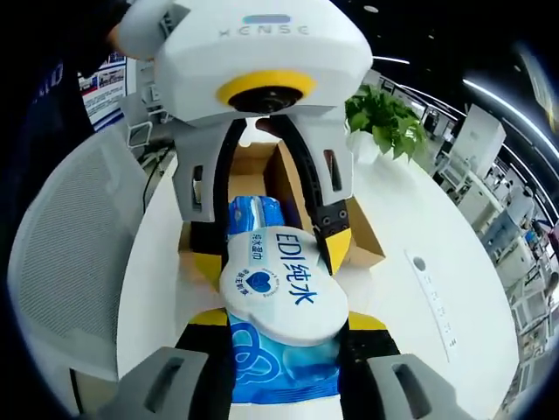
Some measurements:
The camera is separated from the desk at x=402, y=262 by 33.8 centimeters.
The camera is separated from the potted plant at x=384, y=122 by 46.9 centimeters.
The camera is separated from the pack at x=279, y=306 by 8.6 centimeters.
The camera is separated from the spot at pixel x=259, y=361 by 7.0 centimeters.
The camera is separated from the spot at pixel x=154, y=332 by 17.3 centimeters.
